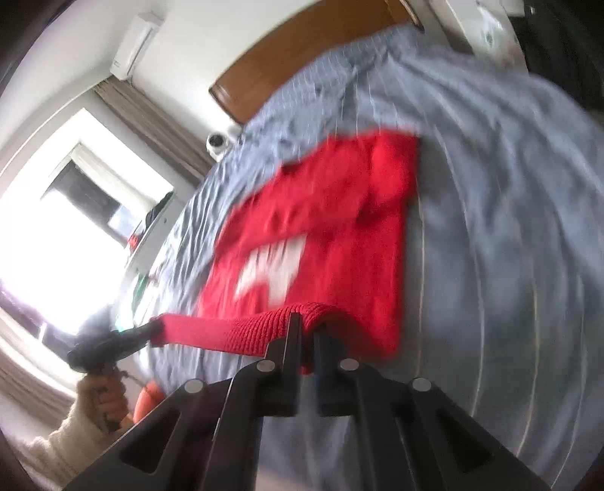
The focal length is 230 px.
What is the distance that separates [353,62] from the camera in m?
0.863

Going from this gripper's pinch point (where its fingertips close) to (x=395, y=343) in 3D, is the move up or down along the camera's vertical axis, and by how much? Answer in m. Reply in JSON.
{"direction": "down", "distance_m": 0.024}

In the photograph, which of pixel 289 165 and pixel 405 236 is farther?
pixel 289 165

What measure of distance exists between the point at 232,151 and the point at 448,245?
1276 mm

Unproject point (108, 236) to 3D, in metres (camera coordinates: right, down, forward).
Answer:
(-2.450, -0.296, 2.129)

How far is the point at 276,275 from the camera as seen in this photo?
279 millimetres

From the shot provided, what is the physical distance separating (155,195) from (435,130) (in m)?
2.788

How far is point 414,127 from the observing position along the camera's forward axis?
0.279 m

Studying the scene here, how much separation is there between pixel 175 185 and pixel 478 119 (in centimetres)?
253.1

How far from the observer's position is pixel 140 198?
7.300 feet

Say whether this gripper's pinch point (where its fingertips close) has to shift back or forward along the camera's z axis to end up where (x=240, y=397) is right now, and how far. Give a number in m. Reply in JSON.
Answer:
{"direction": "back", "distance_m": 0.068}

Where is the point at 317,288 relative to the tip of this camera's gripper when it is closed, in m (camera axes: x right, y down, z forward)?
(0.011, -0.009, 0.097)

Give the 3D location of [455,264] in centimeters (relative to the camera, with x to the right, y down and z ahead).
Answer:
(11.4, 0.3, 15.2)

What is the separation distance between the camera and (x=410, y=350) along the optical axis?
0.478ft

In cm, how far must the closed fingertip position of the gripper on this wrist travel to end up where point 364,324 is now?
6.5

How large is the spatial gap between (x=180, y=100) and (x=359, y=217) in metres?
2.477

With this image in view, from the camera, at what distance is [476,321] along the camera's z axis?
12.2cm

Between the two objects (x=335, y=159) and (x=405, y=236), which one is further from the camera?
(x=335, y=159)

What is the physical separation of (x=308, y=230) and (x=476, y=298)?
203mm

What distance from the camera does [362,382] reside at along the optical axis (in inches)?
2.69

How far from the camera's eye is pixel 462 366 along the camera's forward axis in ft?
0.373

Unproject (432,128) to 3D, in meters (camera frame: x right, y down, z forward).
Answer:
(0.178, -0.185, 0.254)

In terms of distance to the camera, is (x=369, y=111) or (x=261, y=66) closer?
(x=369, y=111)

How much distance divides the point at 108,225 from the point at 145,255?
98.7cm

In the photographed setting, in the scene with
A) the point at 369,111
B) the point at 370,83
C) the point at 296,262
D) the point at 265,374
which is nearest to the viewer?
the point at 265,374

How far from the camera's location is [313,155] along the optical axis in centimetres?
42.2

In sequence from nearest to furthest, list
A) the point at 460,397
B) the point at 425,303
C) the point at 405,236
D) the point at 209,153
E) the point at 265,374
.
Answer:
the point at 265,374
the point at 460,397
the point at 425,303
the point at 405,236
the point at 209,153
